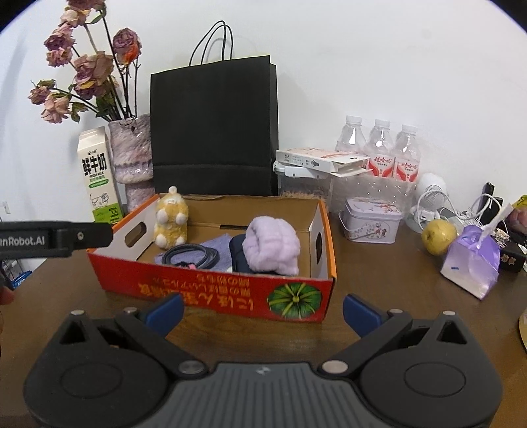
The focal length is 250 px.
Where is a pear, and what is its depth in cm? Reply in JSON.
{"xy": [440, 237], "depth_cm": 35.6}
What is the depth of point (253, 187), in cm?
44.5
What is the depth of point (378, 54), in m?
0.36
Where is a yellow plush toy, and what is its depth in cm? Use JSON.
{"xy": [171, 222], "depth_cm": 37.0}
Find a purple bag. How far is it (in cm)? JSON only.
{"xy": [471, 263], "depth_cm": 28.4}
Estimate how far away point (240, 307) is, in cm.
27.6
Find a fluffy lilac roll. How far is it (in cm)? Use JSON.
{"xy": [272, 247], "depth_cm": 26.4}
